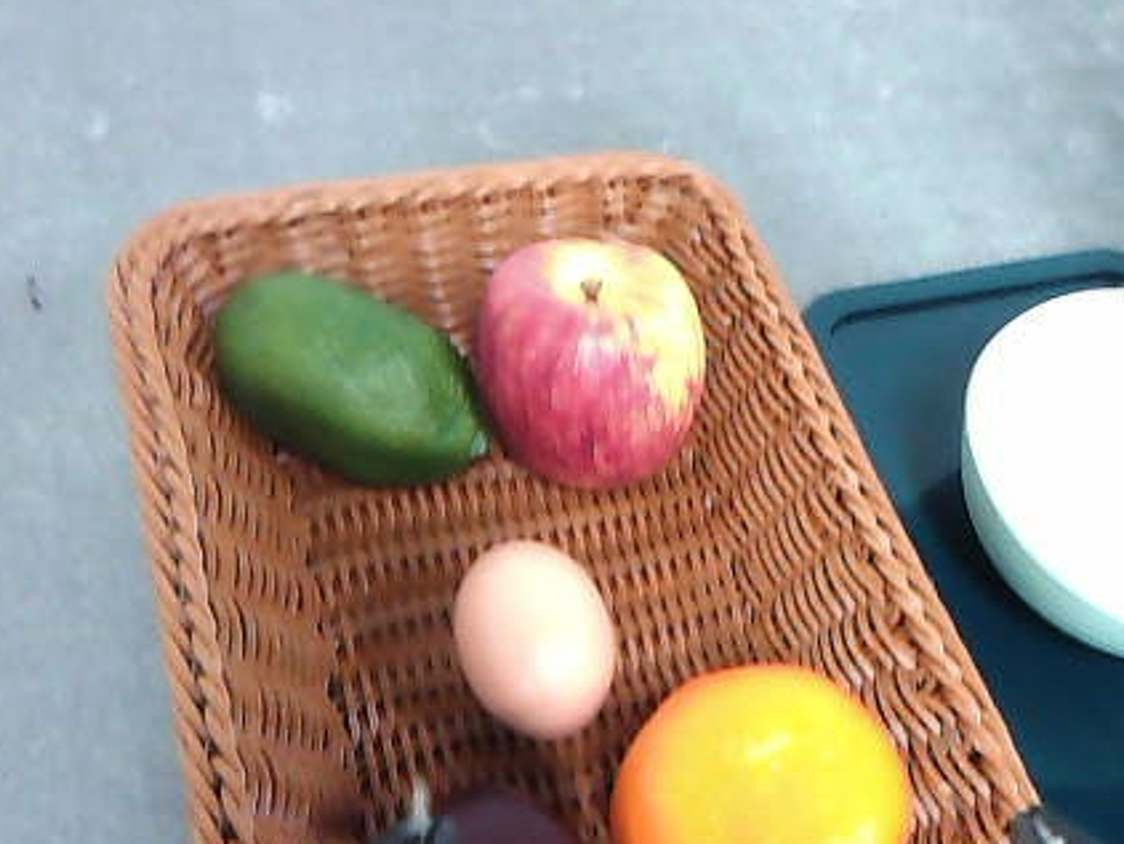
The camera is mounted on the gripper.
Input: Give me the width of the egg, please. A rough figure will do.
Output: 0.04 m
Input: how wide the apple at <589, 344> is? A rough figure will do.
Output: 0.07 m
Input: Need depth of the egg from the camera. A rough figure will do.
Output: 0.33 m
